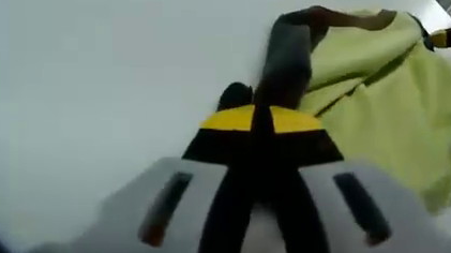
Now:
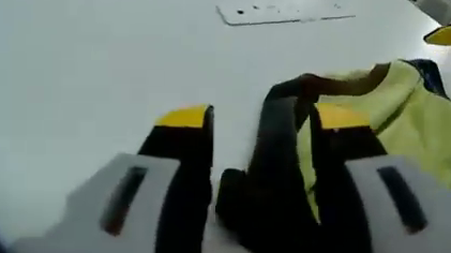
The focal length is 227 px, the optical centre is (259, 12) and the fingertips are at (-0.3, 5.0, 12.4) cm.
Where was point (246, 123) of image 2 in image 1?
[255, 43]
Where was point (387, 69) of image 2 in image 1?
[393, 15]
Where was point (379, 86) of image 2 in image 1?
[386, 28]
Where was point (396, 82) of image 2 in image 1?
[402, 29]
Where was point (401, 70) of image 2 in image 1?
[406, 21]
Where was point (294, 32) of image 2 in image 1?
out of view
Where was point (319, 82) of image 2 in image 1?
[330, 14]
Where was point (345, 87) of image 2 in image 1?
[355, 21]
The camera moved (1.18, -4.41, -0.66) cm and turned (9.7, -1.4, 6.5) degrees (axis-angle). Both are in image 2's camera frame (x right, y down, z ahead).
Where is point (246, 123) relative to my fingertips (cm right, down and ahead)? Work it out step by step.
Match in image 1: (255, 43)
Lens distortion: too large to triangulate
Depth ≈ 18.5 cm
Right of the camera ≈ -1.1 cm
Down from the camera ≈ 10.0 cm
From the fingertips = (right, down, depth) - fingertips = (-1.1, 10.0, 18.5) - (-0.3, 5.0, 12.4) = (-0.8, 5.0, 6.1) cm
Is that point where the fingertips would close? no
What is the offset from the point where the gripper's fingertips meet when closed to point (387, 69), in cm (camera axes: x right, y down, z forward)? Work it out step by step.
Match in image 1: (393, 15)
Lens distortion: too large to triangulate
Depth ≈ 23.6 cm
Right of the camera ≈ 15.4 cm
Down from the camera ≈ 6.9 cm
From the fingertips = (right, down, depth) - fingertips = (15.4, 6.9, 23.6) - (-0.3, 5.0, 12.4) = (15.7, 1.9, 11.2) cm
Is that point where the fingertips would close? no
